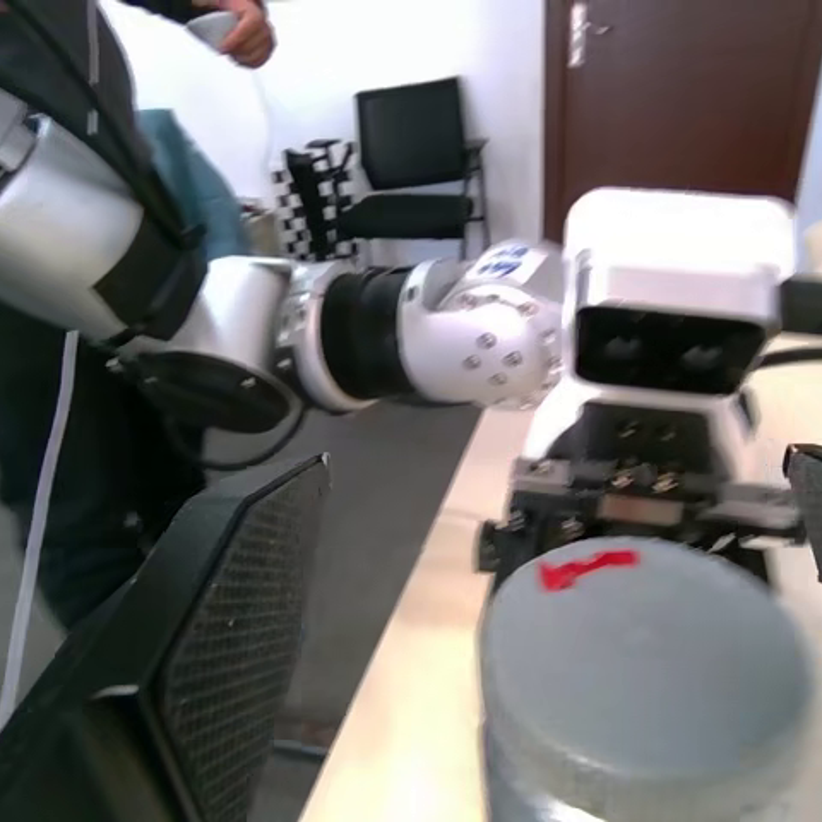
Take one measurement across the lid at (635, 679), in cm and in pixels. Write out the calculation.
Real span ≈ 5.0 cm
Opposite edges: (480, 679), (812, 679)
Span in the image = 812 - 480 = 332 px
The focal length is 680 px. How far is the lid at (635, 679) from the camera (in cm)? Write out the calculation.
Depth = focal length * real span / span in the image = 680 * 5.0 / 332 = 10.2 cm
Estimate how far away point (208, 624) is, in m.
0.062
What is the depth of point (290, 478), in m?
0.086
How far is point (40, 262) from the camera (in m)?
0.228
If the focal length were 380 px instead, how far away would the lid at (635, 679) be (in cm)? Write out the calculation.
Depth = focal length * real span / span in the image = 380 * 5.0 / 332 = 5.7 cm
